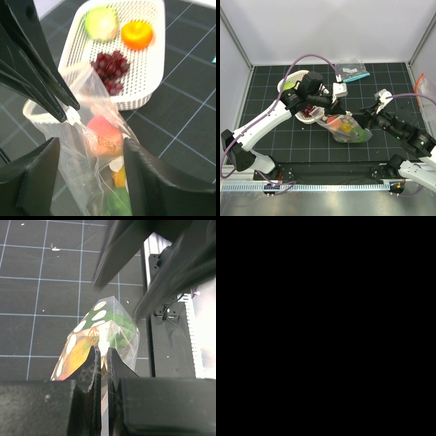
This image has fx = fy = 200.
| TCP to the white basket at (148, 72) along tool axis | 34 centimeters. |
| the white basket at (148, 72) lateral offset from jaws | Right by 14 centimeters. |
